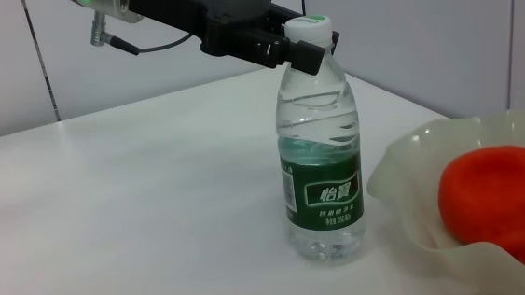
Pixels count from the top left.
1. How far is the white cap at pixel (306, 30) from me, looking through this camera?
360 millimetres.
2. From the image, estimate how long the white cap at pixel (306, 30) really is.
30 millimetres.
